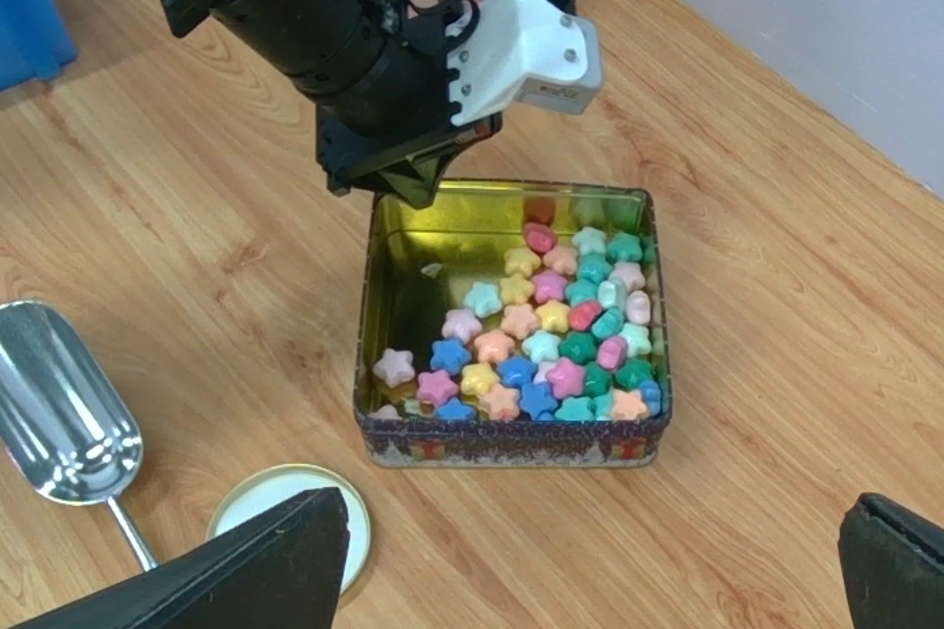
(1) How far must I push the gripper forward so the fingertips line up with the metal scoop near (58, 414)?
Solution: 198 mm
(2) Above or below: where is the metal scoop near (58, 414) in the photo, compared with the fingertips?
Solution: above
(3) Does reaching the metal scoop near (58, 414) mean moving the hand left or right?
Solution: left
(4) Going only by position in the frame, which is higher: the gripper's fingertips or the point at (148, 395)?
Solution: the point at (148, 395)
